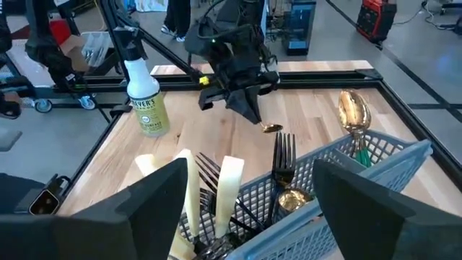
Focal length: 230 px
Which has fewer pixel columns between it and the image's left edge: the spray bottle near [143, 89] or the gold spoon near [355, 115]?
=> the spray bottle
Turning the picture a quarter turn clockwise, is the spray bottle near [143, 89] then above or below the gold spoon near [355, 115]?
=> above
